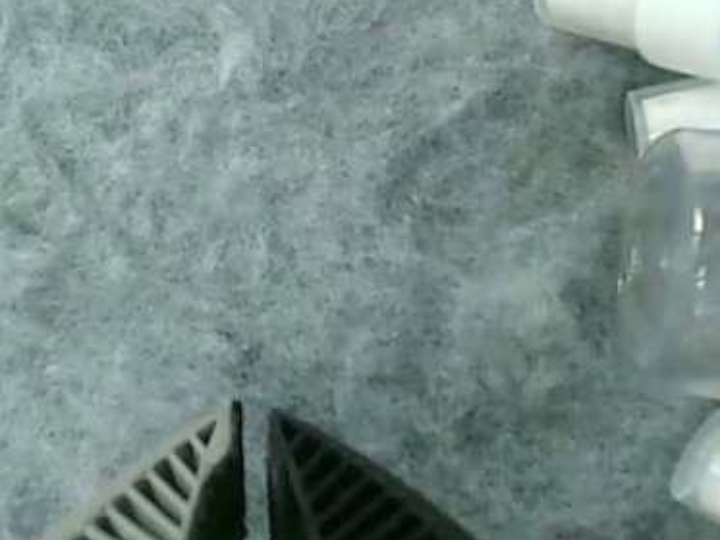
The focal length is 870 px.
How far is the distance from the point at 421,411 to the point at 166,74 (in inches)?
3.06

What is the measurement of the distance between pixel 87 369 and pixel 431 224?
65 millimetres

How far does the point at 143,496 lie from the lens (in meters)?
0.110

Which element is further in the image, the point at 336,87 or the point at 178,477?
the point at 336,87

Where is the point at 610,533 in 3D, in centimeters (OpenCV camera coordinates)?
(4.0, 4.2, 13.8)

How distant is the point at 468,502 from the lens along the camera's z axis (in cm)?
14.0

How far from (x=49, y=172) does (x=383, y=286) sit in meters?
0.065

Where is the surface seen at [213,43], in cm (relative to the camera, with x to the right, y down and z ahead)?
(-2.7, -4.2, 16.5)

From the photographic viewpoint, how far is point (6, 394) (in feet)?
0.488

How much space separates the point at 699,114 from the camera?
0.147m

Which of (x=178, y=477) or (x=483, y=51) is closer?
(x=178, y=477)

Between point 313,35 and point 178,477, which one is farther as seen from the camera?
point 313,35

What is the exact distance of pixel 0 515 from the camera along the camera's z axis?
0.470 ft

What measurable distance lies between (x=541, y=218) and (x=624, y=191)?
15mm

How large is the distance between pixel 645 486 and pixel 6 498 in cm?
10.6

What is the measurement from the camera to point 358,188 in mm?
156

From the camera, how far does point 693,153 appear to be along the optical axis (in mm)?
144

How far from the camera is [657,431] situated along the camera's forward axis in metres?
0.142

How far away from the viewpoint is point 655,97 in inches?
5.94

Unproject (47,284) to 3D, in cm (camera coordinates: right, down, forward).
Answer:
(-5.6, 0.3, 15.4)

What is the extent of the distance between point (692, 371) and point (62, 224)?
0.111m
